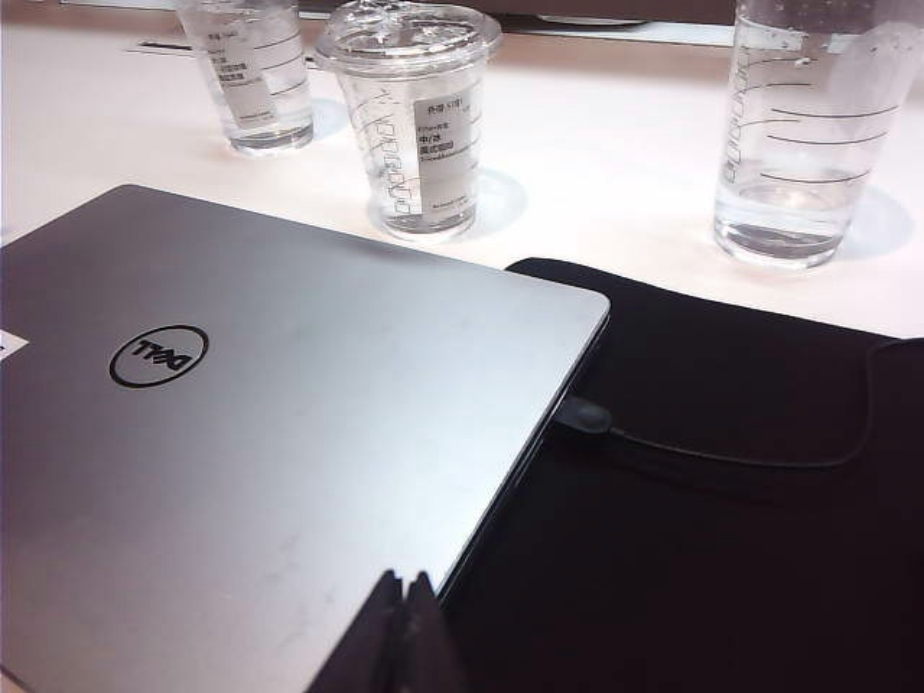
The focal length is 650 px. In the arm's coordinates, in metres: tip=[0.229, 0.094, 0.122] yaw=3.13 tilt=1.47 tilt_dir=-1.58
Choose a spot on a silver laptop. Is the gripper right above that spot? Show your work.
Silver laptop: pixel (262, 435)
Spot straight below the gripper: below the picture
Error right in the picture ≈ -0.071 m
Error up in the picture ≈ 0.112 m
Picture right, in the arm's axes = (cos(yaw), sin(yaw)) = (cos(3.13), sin(3.13)) = (-1.000, 0.012)
Picture up, in the arm's axes = (-sin(yaw), cos(yaw)) = (-0.012, -1.000)
Move = error right * picture right + error up * picture up = -0.071 * (-1.000, 0.012) + 0.112 * (-0.012, -1.000) = (0.070, -0.113) m
Target = tip + move = (0.229, 0.094) + (0.070, -0.113) = (0.299, -0.019) m
Length of the move = sqrt(0.070^2 + (-0.113)^2) = 0.133 m
Lined up (within 0.02 m)? 0.133 >= 0.02, so no
